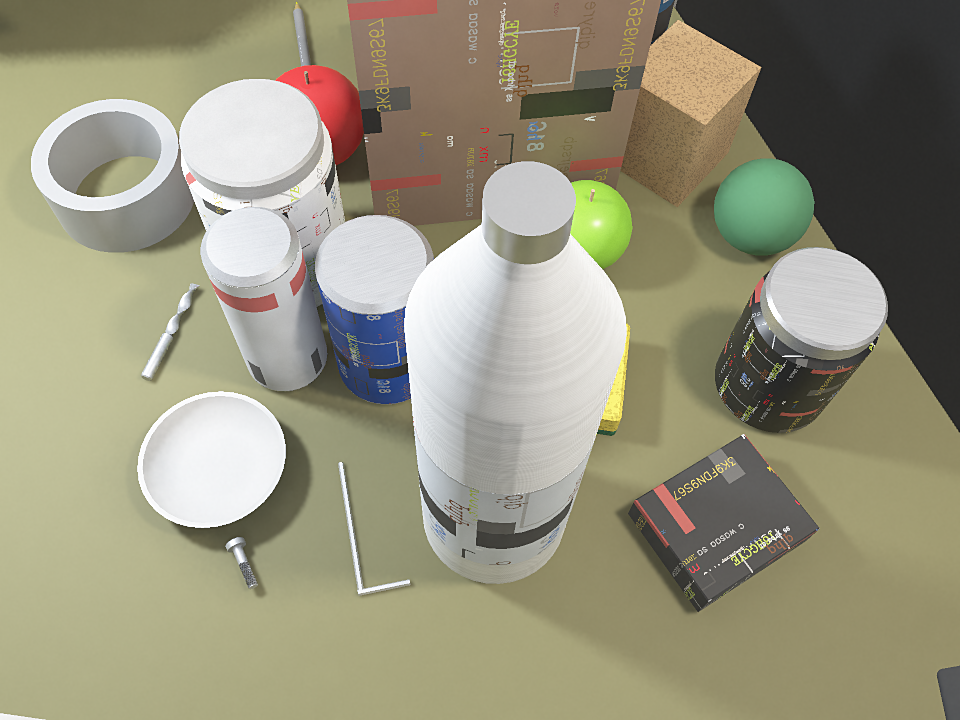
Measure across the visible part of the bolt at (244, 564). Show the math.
Real size ~ 3.1 cm
Endpoints: (232, 539), (256, 586)
Size in the image = sqrt((256 - 232)**2 + (586 - 539)**2) = 53 px
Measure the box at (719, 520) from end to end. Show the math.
Real size ~ 8.7 cm
Endpoints: (661, 559), (781, 480)
Size in the image = sqrt((781 - 661)**2 + (559 - 480)**2) = 144 px
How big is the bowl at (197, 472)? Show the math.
Real size ~ 8.8 cm
Endpoints: (158, 512), (264, 406)
Size in the image = sqrt((264 - 158)**2 + (512 - 406)**2) = 150 px
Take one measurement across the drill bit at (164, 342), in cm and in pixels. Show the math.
Real size ~ 7.5 cm
Endpoints: (145, 379), (195, 284)
Size in the image = sqrt((195 - 145)**2 + (379 - 284)**2) = 107 px
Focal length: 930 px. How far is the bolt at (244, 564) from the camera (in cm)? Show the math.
Depth = focal length * real size / size in the image = 930 * 3.1 / 53 = 54.4 cm
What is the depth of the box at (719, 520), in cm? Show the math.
Depth = focal length * real size / size in the image = 930 * 8.7 / 144 = 56.2 cm
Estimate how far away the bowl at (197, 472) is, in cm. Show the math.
Depth = focal length * real size / size in the image = 930 * 8.8 / 150 = 54.6 cm
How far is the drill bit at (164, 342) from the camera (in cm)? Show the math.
Depth = focal length * real size / size in the image = 930 * 7.5 / 107 = 65.2 cm
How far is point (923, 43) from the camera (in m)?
0.84
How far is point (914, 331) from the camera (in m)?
0.98
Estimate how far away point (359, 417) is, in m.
0.60
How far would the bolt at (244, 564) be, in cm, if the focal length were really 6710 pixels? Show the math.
Depth = focal length * real size / size in the image = 6710 * 3.1 / 53 = 392.5 cm
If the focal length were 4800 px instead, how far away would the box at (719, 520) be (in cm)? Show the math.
Depth = focal length * real size / size in the image = 4800 * 8.7 / 144 = 290.0 cm
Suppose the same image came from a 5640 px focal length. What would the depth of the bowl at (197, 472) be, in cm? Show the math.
Depth = focal length * real size / size in the image = 5640 * 8.8 / 150 = 330.9 cm
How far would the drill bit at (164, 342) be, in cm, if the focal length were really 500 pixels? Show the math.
Depth = focal length * real size / size in the image = 500 * 7.5 / 107 = 35.0 cm
